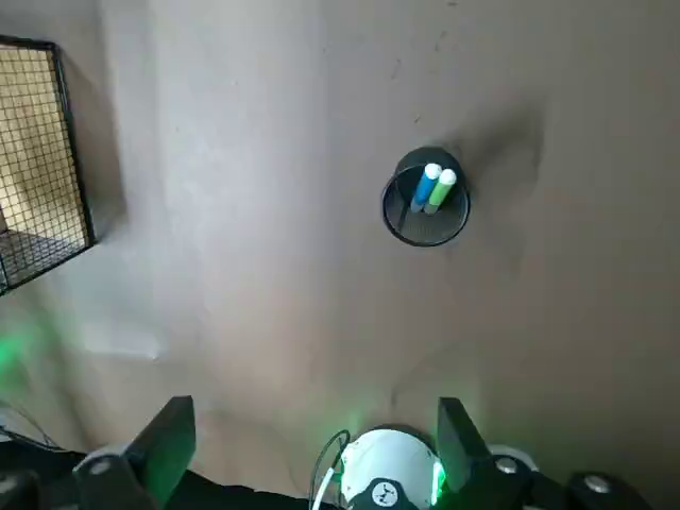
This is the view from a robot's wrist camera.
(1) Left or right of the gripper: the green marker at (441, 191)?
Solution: right
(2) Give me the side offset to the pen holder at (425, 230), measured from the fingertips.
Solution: right 10.2 cm
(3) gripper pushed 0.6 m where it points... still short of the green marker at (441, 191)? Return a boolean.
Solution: false
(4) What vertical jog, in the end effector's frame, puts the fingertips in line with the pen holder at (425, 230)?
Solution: up 4.9 cm
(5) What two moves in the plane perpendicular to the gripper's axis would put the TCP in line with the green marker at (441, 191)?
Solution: right 10.6 cm, then up 8.9 cm
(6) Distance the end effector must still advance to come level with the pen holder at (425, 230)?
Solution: roughly 31.8 cm
